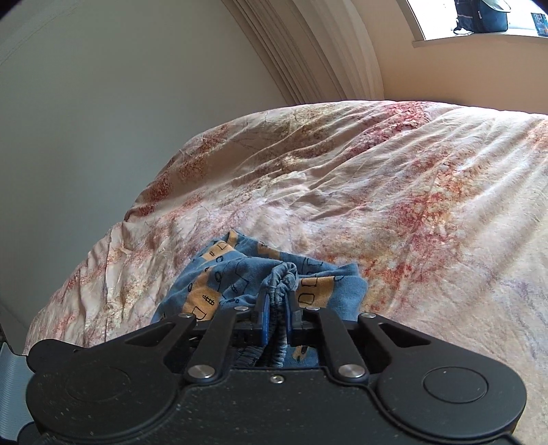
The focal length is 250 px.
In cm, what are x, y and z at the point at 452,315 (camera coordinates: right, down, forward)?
(12.2, 5.6, 14.2)

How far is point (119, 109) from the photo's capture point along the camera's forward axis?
142.2cm

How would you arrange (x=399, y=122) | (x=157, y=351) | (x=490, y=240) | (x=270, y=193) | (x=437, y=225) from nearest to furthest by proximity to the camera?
(x=157, y=351)
(x=490, y=240)
(x=437, y=225)
(x=399, y=122)
(x=270, y=193)

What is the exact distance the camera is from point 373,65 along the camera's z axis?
1.270 meters

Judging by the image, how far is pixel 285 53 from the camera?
5.356 feet

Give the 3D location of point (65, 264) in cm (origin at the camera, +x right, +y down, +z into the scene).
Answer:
(-156.7, 21.3, 141.5)

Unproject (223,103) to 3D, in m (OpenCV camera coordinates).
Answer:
(-0.427, -1.063, 1.837)

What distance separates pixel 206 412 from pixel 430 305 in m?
0.172

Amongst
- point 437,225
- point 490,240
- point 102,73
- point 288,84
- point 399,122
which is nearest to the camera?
point 490,240

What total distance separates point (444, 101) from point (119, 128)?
7.031 ft

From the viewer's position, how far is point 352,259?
0.229 meters

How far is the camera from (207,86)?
1.728 m

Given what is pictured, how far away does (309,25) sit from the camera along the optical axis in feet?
4.338

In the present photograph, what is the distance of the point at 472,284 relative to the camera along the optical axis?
5.75 inches

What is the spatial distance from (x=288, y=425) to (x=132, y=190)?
1.924 m

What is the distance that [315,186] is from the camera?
0.369 metres

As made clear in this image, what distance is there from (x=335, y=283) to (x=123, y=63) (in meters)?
2.113

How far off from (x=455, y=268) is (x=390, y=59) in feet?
5.291

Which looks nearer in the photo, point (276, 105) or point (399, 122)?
point (399, 122)

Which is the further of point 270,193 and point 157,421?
point 270,193

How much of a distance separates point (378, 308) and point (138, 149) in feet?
6.212

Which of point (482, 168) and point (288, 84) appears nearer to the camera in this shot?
point (482, 168)

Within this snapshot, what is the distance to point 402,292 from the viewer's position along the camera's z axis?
0.586 ft
